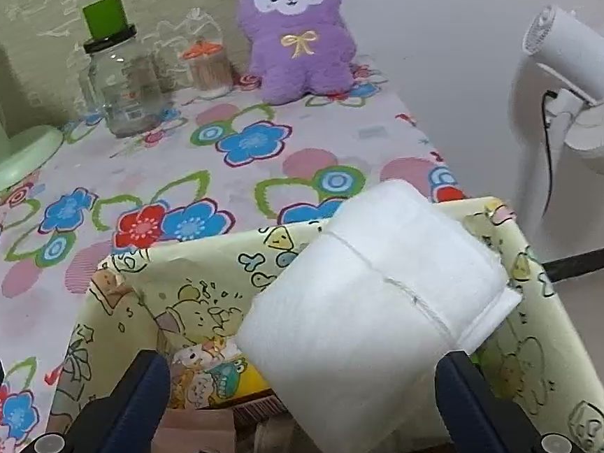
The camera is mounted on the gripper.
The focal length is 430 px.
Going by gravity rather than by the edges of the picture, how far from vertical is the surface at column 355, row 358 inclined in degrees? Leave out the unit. 52
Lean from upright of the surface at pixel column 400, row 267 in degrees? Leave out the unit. 73
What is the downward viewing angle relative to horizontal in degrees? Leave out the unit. 40
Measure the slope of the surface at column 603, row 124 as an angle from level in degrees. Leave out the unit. 63
